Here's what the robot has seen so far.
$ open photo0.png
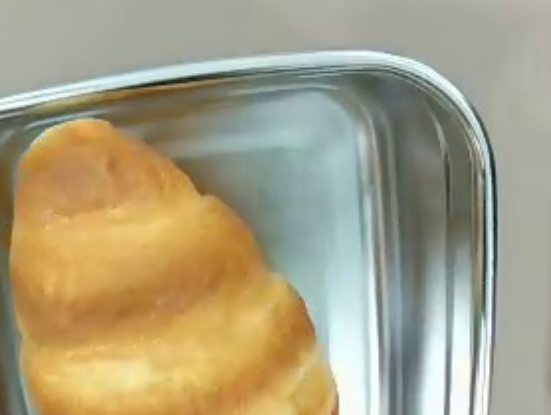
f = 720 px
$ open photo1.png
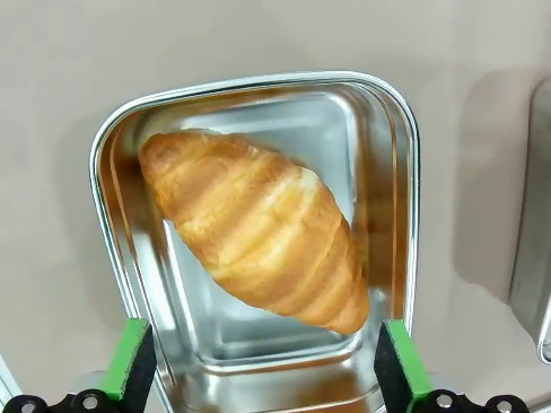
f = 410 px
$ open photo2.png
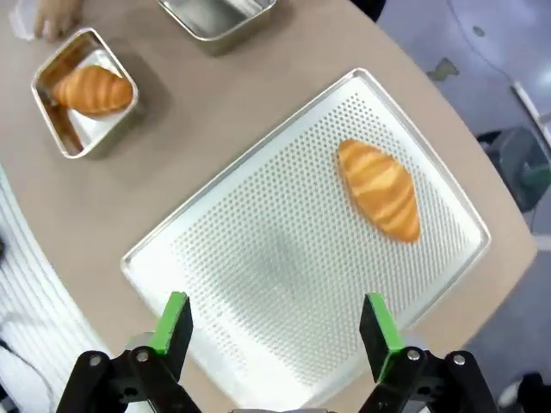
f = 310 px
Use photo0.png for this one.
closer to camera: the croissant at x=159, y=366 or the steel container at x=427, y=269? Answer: In the comparison between the croissant at x=159, y=366 and the steel container at x=427, y=269, the closer to the camera is the croissant.
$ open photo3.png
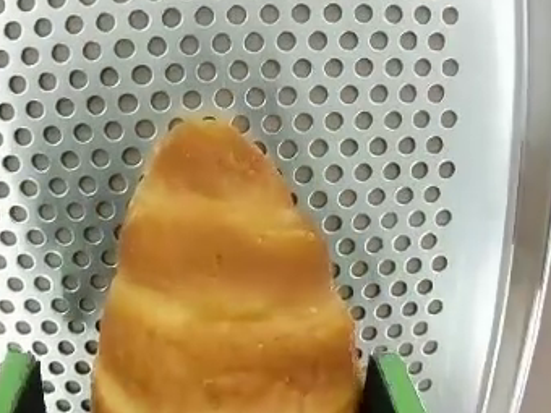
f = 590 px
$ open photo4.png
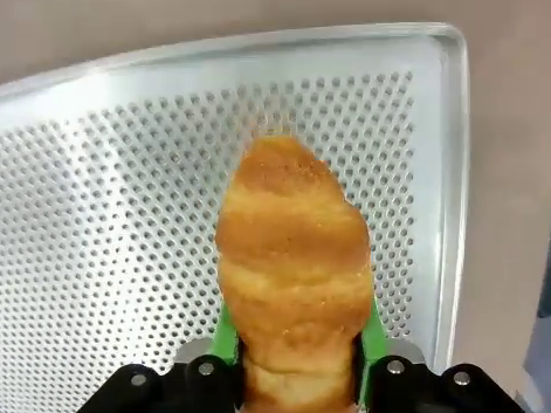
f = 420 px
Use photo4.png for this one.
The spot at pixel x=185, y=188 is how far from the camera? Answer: The spot at pixel x=185, y=188 is at a depth of 22.8 cm.
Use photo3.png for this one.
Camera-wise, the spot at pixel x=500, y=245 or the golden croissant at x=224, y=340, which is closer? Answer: Looking at the spot at pixel x=500, y=245 and the golden croissant at x=224, y=340, the camera sits closer to the golden croissant at x=224, y=340.
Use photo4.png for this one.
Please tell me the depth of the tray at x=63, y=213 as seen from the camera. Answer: From where the picture was taken, the tray at x=63, y=213 is about 22.8 cm away.
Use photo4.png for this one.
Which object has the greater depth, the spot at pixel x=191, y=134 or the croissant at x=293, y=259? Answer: Of the spot at pixel x=191, y=134 and the croissant at x=293, y=259, the one sitting further away is the spot at pixel x=191, y=134.
